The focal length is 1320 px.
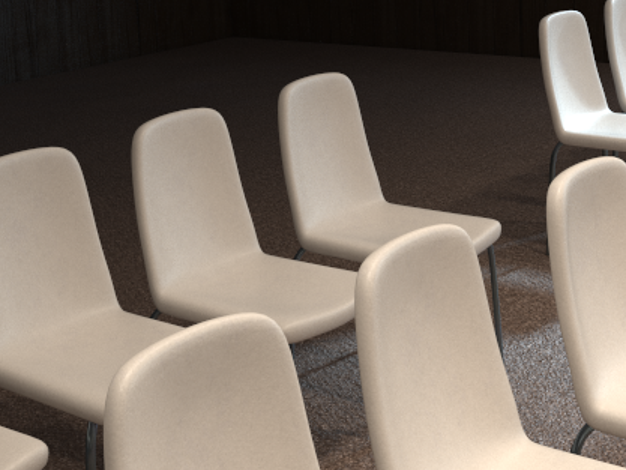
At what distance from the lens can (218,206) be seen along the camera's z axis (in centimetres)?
368

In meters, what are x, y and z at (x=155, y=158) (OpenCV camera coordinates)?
(-0.41, -0.20, 3.48)

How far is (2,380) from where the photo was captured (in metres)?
2.98

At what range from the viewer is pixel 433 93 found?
8.46 metres

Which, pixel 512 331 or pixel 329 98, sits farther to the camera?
pixel 512 331

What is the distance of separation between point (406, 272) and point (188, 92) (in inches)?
260

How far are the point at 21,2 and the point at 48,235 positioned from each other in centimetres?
660

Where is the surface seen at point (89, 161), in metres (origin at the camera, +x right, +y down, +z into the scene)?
(-1.19, -0.38, 6.97)

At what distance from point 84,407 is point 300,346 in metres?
1.63

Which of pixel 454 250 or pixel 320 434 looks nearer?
pixel 454 250

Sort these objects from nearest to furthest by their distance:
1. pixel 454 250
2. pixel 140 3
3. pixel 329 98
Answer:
pixel 454 250
pixel 329 98
pixel 140 3

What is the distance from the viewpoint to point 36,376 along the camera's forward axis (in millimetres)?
2939

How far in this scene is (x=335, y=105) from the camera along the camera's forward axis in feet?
13.5

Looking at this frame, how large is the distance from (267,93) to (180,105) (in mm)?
630

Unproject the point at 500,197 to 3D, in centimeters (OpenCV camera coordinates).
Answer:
(83, -18, 604)

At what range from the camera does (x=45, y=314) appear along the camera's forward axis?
320cm

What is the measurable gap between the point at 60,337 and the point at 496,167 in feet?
12.3

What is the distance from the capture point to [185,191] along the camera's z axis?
11.8 feet

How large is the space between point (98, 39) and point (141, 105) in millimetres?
1891

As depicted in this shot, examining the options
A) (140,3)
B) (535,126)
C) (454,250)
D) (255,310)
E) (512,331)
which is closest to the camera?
(454,250)

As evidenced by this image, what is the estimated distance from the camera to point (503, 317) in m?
4.59

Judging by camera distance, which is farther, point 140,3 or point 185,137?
point 140,3

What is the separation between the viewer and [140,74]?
9628mm
